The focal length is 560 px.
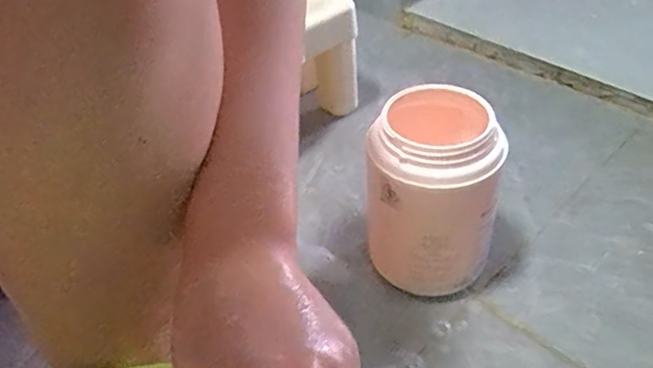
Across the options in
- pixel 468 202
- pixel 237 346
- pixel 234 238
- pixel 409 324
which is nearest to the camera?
pixel 237 346

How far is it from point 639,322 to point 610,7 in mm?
676

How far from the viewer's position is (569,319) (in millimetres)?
543

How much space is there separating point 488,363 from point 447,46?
55.0cm

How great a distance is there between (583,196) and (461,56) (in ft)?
1.05

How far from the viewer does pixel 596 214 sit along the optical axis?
2.089 feet

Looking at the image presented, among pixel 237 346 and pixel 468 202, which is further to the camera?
pixel 468 202

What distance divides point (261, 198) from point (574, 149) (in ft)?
1.93

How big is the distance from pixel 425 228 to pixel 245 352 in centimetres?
29.6

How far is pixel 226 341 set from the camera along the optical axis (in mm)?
228

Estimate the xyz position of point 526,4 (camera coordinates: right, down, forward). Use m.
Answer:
(0.376, -0.338, 1.049)

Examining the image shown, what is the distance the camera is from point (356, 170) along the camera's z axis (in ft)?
2.38

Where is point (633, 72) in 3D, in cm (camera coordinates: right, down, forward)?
(56.6, -20.6, 103.0)

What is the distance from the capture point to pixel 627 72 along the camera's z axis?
103.5 centimetres

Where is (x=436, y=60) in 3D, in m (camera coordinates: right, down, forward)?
(0.176, -0.197, 0.893)

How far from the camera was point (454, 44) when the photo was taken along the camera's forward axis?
90.6 cm

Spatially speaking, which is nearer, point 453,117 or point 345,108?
point 453,117

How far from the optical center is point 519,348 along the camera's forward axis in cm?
52.7

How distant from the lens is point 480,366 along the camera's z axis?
1.699 ft

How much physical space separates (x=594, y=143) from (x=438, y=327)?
1.187 feet

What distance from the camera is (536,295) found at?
0.57 m

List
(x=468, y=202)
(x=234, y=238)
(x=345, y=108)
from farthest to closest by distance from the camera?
(x=345, y=108), (x=468, y=202), (x=234, y=238)

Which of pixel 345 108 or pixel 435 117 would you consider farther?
pixel 345 108
